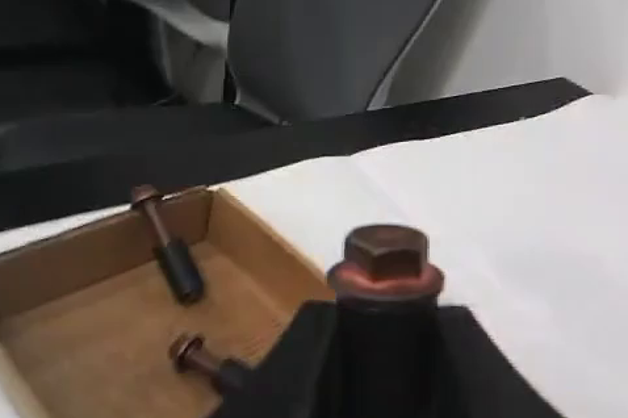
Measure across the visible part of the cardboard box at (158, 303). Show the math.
True span ≈ 15.6 cm
Endpoints: (6, 394), (275, 234)
Apparent span = √((275 - 6)² + (394 - 234)²) = 313 px
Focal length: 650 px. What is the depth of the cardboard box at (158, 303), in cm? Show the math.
Depth = focal length · true span / apparent span = 650 · 15.6 / 313 = 32.4 cm
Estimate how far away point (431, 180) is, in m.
0.546
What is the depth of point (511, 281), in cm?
45.4
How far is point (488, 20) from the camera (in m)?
0.916
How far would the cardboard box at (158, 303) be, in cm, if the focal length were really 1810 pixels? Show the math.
Depth = focal length · true span / apparent span = 1810 · 15.6 / 313 = 90.2 cm
